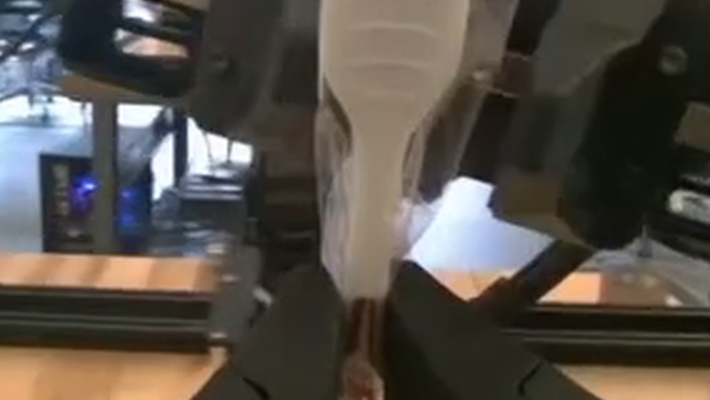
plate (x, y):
no plate visible
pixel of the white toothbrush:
(388, 26)
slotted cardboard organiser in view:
false
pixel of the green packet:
not in frame
